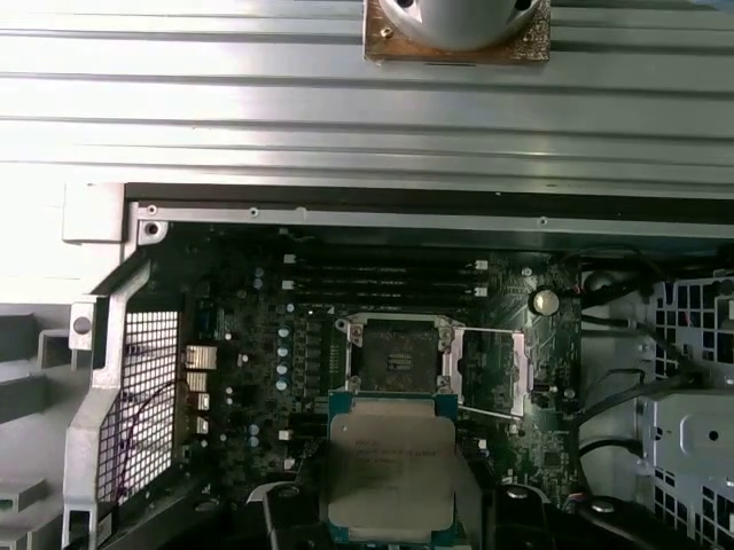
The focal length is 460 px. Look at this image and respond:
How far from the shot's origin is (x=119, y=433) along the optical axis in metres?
0.242

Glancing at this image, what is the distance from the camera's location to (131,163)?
0.397m

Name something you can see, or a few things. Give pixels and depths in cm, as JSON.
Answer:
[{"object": "cpu", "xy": [390, 463], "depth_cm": 15.2}, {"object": "motherboard socket", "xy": [396, 361], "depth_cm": 35.8}]

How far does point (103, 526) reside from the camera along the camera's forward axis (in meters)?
0.222

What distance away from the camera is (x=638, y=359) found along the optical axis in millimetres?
370

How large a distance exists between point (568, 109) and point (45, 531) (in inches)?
21.34

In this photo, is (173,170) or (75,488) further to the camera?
(173,170)

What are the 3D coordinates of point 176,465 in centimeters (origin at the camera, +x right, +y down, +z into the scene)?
(-13.8, 13.6, 32.9)

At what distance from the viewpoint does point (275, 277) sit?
14.33 inches

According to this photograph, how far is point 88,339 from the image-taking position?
0.763ft

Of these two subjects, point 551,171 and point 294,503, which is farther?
point 551,171

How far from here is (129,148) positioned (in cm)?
39.8

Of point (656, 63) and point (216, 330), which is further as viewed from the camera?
point (656, 63)

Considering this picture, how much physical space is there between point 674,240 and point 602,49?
25.1 centimetres

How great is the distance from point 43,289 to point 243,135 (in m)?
0.221

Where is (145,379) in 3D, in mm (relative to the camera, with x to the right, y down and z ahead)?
(-138, 63, 284)

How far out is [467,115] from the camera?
391mm

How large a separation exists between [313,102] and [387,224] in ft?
0.744
